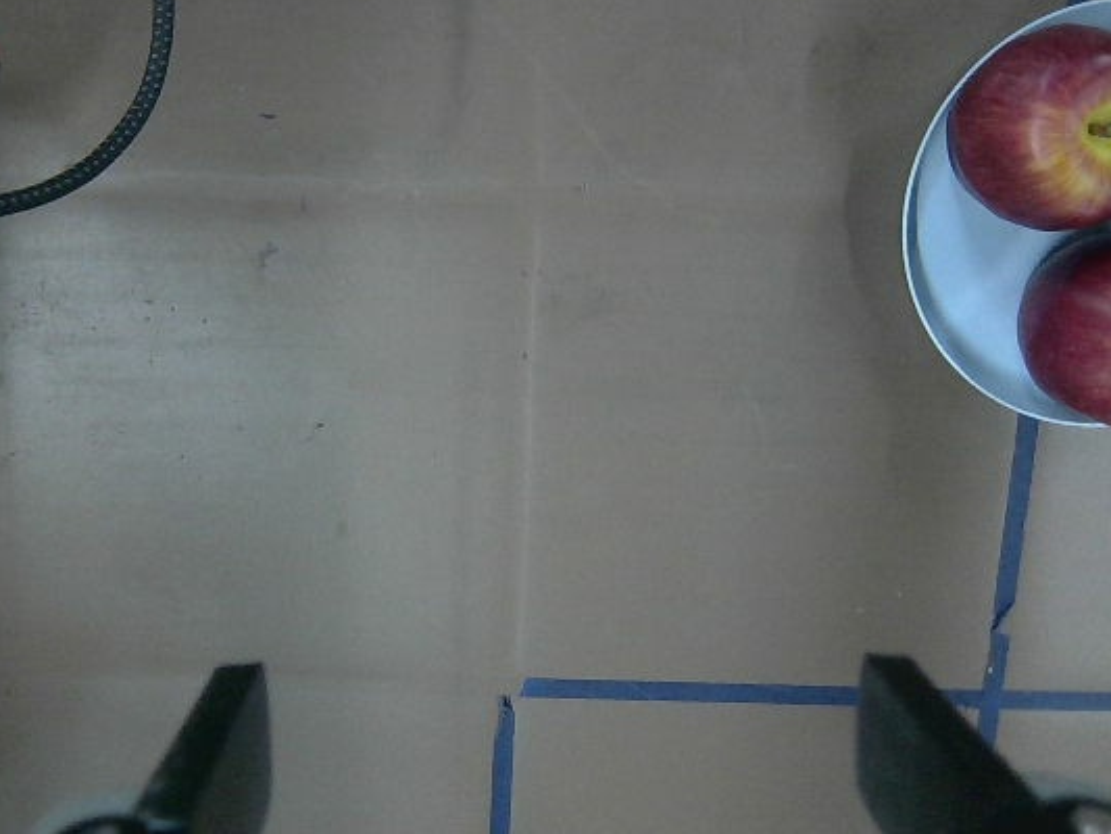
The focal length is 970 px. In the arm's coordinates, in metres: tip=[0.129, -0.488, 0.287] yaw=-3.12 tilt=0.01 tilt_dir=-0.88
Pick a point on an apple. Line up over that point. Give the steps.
Apple: at (1049, 119)
Where the gripper would land: (518, 395)
Offset right in the image ≈ 0.196 m
Offset up in the image ≈ 0.111 m
Image right, in the arm's axes = (cos(yaw), sin(yaw)) = (cos(-3.12), sin(-3.12)) = (-1.000, -0.022)
Image up, in the arm's axes = (-sin(yaw), cos(yaw)) = (0.022, -1.000)
Move = offset right * image right + offset up * image up = 0.196 * (-1.000, -0.022) + 0.111 * (0.022, -1.000) = (-0.194, -0.115) m
Goal = tip + move = (0.129, -0.488) + (-0.194, -0.115) = (-0.065, -0.603) m
Distance to move = sqrt((-0.194)^2 + (-0.115)^2) = 0.226 m
Lined up already (within 0.02 m)? 0.226 >= 0.02, so no
